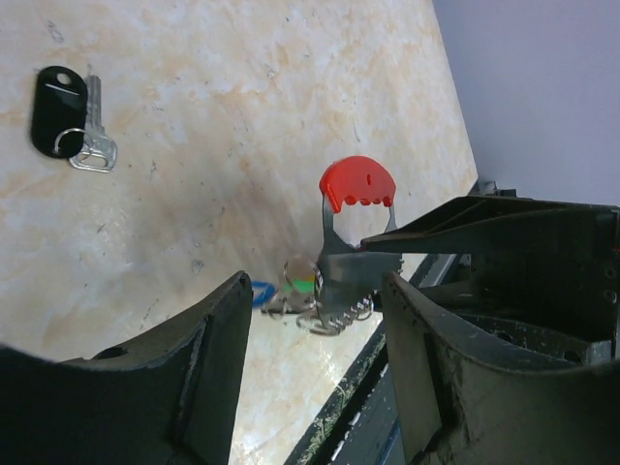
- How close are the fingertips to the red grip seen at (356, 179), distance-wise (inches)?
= 3.1
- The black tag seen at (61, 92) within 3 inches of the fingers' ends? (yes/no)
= no
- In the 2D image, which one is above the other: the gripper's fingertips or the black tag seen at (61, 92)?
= the black tag seen at (61, 92)
